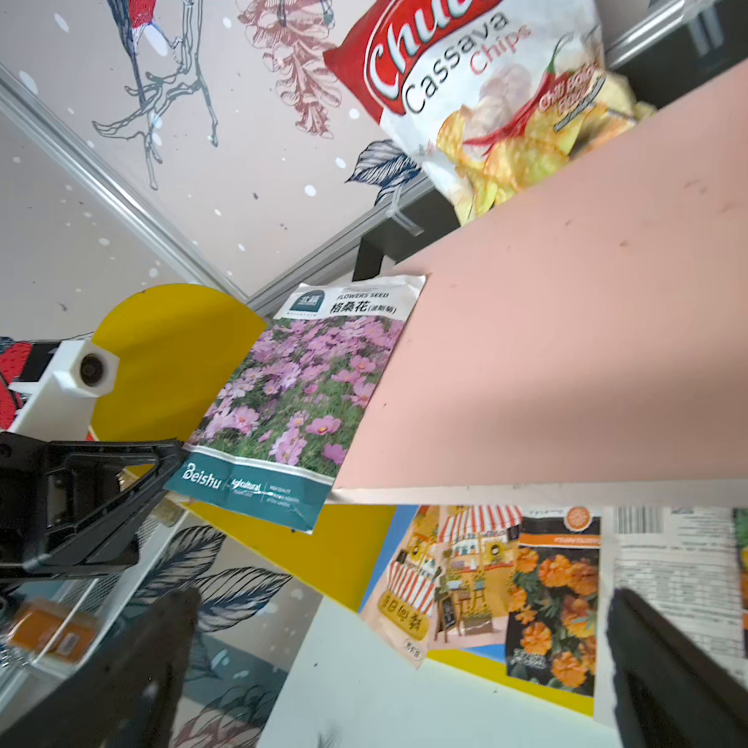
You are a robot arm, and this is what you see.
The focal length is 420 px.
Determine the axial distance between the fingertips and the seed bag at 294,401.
6.2 inches
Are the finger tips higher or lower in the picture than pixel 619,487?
lower
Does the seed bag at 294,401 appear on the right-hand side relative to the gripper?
no
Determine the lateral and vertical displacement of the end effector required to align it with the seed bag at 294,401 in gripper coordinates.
left by 2.5 inches, then down by 1.6 inches
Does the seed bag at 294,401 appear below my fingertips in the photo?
no
